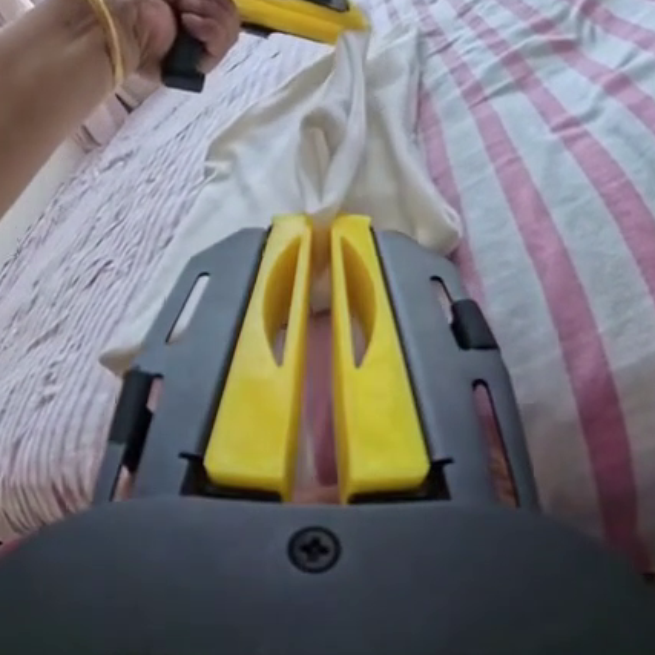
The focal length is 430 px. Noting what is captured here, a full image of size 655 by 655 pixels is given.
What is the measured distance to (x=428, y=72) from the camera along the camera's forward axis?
37.2 centimetres

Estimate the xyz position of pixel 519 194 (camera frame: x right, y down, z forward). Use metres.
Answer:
(0.107, -0.069, 0.216)

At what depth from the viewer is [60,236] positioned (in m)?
1.421

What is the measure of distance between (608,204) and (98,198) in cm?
155.1

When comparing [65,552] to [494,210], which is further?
[494,210]

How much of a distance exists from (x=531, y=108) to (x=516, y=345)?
0.178 m

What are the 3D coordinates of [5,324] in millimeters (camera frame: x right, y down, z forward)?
(-1050, 49, 1192)

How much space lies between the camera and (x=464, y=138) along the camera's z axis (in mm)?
277

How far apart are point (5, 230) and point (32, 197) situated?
1.017 feet

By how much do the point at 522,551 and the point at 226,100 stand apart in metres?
1.086

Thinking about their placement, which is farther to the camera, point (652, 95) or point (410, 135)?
point (410, 135)

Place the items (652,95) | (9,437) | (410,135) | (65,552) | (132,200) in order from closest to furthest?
(65,552)
(652,95)
(410,135)
(9,437)
(132,200)

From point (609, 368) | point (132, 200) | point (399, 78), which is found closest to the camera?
point (609, 368)

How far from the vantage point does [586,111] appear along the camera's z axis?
0.214m

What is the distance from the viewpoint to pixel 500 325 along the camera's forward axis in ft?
0.628

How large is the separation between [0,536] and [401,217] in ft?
3.059

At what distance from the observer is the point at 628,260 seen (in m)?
0.164

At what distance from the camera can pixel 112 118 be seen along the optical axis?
2397 millimetres

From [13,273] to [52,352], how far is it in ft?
4.932

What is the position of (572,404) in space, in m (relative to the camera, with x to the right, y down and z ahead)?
(0.102, 0.037, 0.166)

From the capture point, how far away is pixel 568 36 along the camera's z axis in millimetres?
256

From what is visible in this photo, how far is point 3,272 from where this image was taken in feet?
5.953
